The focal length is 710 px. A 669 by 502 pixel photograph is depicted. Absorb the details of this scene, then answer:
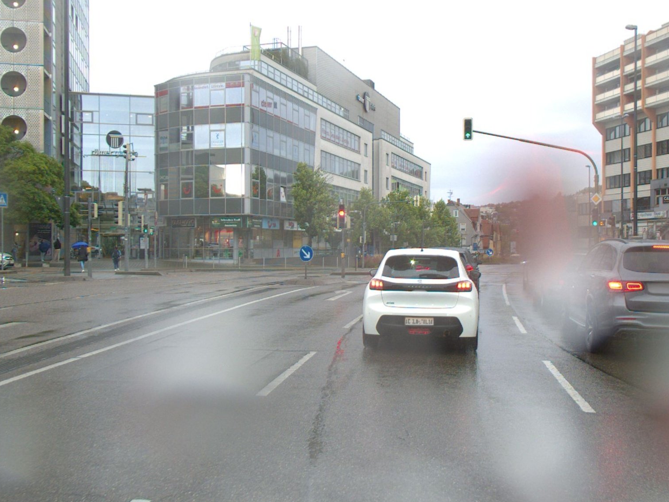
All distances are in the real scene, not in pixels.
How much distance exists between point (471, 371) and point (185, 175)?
71.0 metres

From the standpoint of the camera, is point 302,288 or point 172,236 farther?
point 172,236

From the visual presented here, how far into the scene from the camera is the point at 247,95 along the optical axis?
209 ft

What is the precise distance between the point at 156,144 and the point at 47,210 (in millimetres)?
17398

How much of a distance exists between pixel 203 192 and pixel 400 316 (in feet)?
227

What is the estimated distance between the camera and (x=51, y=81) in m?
63.4

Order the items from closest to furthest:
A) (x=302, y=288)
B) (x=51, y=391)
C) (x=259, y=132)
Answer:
(x=51, y=391) → (x=302, y=288) → (x=259, y=132)

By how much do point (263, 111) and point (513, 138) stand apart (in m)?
37.5

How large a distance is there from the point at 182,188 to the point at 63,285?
43.7 meters

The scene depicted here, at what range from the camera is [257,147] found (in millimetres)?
64994

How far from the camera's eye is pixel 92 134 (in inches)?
2891

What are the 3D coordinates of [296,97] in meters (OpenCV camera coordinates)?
(-3.94, -15.35, 74.91)

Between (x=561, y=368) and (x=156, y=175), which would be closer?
(x=561, y=368)

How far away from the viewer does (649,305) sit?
9529mm

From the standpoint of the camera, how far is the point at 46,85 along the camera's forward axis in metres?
63.3

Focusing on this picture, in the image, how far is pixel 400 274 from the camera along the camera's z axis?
10.0 m

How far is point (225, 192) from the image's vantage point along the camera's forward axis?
64.4 meters

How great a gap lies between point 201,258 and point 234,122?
12431 millimetres

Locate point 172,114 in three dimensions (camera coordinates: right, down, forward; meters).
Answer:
(-15.06, -12.16, 66.88)

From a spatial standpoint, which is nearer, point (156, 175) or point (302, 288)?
point (302, 288)

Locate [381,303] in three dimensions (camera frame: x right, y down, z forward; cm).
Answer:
(66, 70, 1001)

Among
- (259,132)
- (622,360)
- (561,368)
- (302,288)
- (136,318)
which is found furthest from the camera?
(259,132)

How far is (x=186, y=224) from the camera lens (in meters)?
66.5
